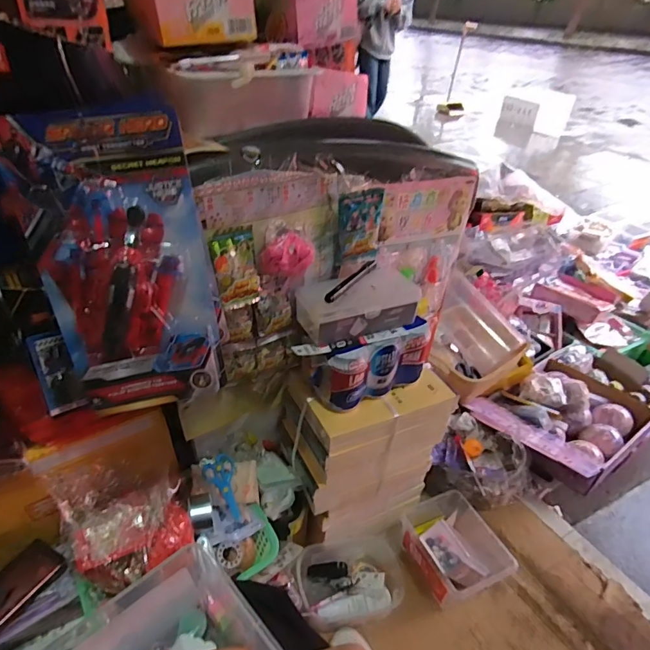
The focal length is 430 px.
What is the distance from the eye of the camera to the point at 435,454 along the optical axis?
954mm

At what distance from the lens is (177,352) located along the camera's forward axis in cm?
47.5

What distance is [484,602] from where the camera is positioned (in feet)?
2.82

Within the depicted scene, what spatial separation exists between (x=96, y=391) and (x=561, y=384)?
3.647ft

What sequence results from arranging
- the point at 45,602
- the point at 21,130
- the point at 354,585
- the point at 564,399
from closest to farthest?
1. the point at 21,130
2. the point at 45,602
3. the point at 354,585
4. the point at 564,399

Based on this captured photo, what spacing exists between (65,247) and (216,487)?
0.48 metres

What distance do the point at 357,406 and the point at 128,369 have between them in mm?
382

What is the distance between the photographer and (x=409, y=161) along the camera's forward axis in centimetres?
71.3

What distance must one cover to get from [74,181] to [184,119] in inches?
9.17

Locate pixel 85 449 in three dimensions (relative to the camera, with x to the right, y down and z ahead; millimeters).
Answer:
(-374, 194, 621)

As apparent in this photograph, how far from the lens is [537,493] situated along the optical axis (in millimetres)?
1070

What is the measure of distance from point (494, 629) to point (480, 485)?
0.908 ft

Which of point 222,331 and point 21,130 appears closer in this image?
point 21,130

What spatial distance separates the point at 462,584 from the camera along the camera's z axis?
2.732ft

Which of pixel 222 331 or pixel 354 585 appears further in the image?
pixel 354 585

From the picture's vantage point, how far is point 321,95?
2.379 feet

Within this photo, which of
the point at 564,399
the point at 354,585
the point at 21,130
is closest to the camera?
the point at 21,130

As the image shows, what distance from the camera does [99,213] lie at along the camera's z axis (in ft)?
1.39

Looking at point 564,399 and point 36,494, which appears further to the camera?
point 564,399

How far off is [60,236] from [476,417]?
2.914ft

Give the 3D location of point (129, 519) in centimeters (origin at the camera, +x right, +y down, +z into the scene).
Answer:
(-30.1, 29.9, 60.6)

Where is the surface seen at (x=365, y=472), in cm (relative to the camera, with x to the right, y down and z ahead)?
(8.5, 33.3, 94.1)

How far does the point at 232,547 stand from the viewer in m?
0.67
